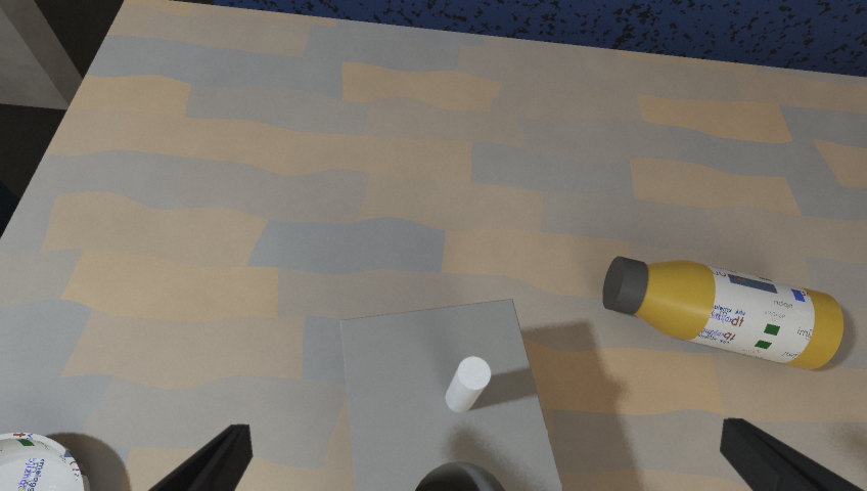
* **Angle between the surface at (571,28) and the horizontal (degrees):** 90
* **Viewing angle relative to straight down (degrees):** 30
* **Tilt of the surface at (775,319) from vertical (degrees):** 61
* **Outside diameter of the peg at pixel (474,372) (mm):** 11
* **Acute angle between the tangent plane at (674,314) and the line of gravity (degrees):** 30
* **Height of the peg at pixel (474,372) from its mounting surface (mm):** 34
